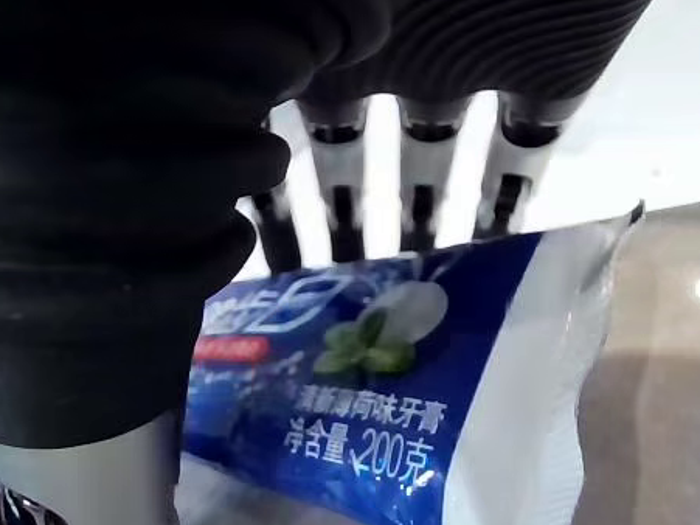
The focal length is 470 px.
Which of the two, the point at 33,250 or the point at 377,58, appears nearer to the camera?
the point at 33,250

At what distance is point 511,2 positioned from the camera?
59 millimetres

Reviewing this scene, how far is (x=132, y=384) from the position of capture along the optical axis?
0.06 m

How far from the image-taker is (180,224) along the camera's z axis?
0.05m

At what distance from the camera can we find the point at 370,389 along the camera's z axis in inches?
3.33

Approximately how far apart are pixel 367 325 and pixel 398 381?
0.057ft

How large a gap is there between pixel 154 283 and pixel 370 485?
0.04 metres

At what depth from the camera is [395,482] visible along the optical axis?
70 millimetres

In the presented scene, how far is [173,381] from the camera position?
64 millimetres

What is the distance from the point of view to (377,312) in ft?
0.31

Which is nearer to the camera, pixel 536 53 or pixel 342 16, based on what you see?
pixel 342 16

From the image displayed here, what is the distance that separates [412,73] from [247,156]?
35 mm

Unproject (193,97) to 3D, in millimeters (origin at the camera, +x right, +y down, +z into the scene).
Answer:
(-14, -14, 44)

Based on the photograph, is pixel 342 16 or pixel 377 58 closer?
pixel 342 16

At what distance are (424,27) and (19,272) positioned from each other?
5.4 cm

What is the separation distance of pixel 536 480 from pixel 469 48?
0.07 metres

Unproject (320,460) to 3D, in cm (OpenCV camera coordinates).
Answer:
(-0.5, 3.4, 8.0)

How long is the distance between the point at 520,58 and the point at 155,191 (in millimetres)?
55

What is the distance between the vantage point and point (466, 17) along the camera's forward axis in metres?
0.06

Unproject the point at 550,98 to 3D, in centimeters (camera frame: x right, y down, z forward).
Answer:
(4.6, -3.7, 10.7)

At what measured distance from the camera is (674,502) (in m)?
0.07
